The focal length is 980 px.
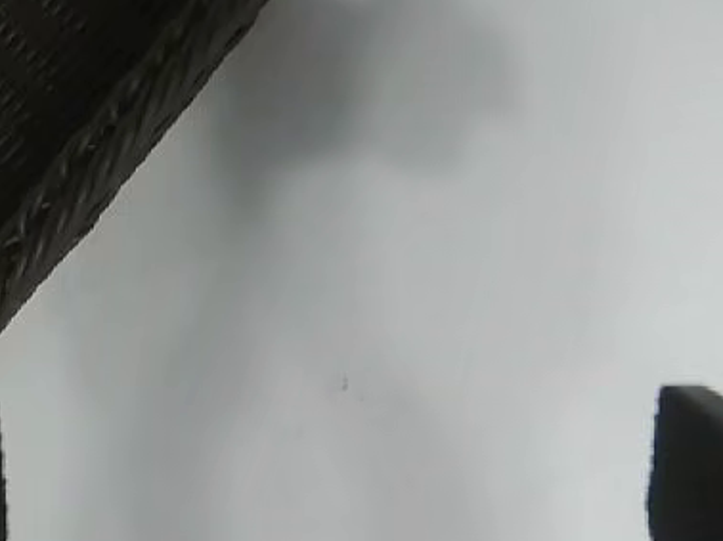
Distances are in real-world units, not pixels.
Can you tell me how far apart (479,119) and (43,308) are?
18.5cm

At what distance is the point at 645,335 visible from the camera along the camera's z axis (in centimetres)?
33.1

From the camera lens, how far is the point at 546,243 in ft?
1.092

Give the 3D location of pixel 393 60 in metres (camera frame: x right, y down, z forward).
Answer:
(0.011, -0.074, 0.340)

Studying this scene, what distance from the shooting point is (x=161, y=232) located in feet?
1.213

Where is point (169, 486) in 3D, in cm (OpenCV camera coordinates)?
(-7.3, 8.1, 37.5)

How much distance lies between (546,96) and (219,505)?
190 millimetres

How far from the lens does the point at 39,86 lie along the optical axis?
383 millimetres

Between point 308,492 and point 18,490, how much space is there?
0.122 m

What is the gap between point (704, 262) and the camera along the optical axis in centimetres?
32.7

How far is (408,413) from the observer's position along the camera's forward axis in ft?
1.147

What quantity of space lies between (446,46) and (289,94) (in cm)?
5.9

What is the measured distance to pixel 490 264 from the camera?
33.9 cm

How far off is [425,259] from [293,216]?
0.050m

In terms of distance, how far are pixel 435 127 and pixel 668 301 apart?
96 mm

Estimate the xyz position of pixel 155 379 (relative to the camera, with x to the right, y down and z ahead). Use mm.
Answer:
(-79, 41, 374)

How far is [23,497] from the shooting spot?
1.288ft

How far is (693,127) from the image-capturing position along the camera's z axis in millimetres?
324
